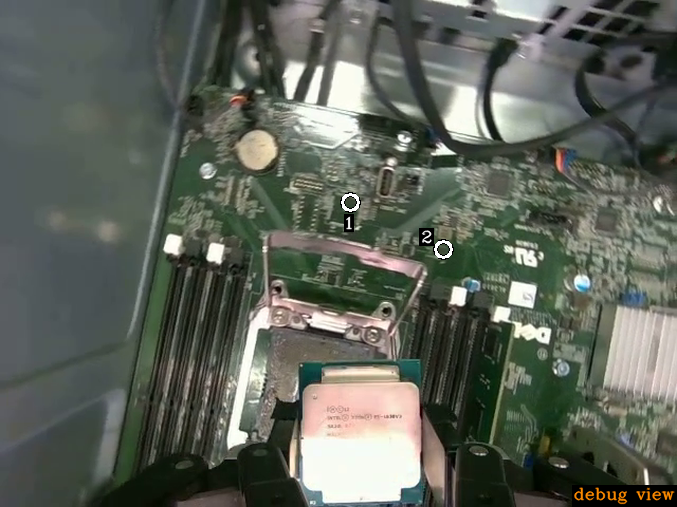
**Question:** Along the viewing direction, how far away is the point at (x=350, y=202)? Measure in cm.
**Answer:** It's roughly 21.3cm from the lens.

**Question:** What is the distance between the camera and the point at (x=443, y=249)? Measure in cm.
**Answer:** That's 21.2cm.

